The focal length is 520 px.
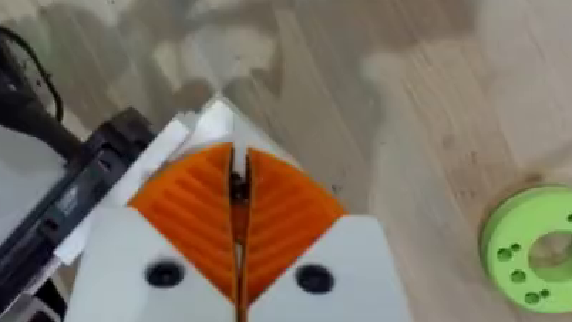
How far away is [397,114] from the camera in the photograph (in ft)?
1.199

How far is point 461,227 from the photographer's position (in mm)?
387

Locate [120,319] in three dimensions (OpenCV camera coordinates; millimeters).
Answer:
(-35, 33, 107)

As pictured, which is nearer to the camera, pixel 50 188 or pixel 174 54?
pixel 50 188

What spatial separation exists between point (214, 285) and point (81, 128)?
286 millimetres

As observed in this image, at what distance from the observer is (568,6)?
34.9 centimetres

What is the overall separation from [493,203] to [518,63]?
0.096 meters

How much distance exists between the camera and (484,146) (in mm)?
372

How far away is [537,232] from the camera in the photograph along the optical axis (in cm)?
36.6

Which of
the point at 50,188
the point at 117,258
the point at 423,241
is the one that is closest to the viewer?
the point at 117,258

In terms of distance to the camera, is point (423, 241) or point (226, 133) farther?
point (423, 241)

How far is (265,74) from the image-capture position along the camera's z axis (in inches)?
14.08

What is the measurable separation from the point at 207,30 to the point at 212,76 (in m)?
0.032

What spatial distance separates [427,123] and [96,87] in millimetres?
233

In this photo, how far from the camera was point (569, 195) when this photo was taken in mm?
361

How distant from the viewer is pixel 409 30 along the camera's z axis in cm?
35.1

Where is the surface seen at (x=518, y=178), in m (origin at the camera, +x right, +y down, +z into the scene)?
(0.157, 0.011, 0.378)

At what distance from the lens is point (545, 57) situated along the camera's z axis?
1.171ft

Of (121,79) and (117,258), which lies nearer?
(117,258)

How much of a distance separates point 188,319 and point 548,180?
334mm

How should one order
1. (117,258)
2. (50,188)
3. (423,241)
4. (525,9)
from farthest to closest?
(423,241), (525,9), (50,188), (117,258)

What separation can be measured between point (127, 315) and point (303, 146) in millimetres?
269

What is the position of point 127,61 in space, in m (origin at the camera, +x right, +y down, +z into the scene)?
(-0.112, -0.070, 0.354)
